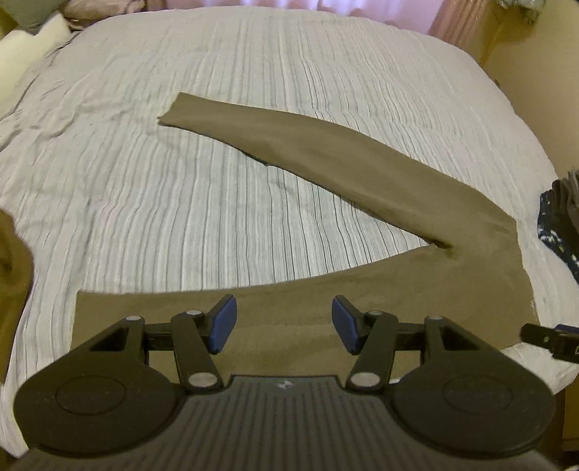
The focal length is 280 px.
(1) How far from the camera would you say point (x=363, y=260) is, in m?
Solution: It's roughly 0.414 metres from the lens.
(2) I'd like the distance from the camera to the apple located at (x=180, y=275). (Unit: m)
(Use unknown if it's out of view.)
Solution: unknown
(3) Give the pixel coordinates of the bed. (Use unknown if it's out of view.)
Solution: (x=141, y=204)
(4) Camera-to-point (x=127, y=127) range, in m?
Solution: It's roughly 0.470 metres from the lens.
